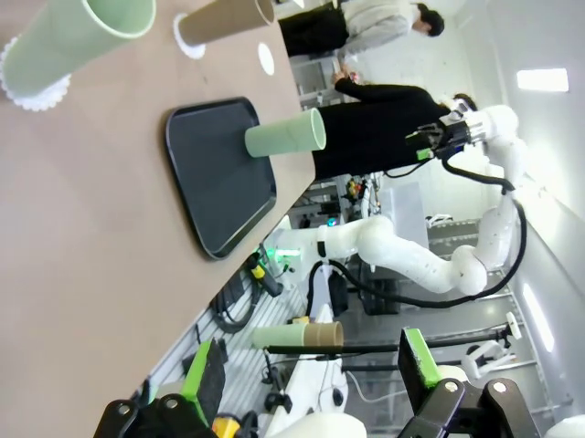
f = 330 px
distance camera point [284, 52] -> 102.9 cm
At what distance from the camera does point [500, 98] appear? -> 343.9 cm
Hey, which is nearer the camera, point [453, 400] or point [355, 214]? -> Point [453, 400]
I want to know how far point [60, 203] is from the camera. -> 29.4 cm
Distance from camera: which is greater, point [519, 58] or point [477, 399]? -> Point [519, 58]
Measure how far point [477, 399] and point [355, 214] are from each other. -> 271.2 cm
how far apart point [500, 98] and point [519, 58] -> 75.9 cm
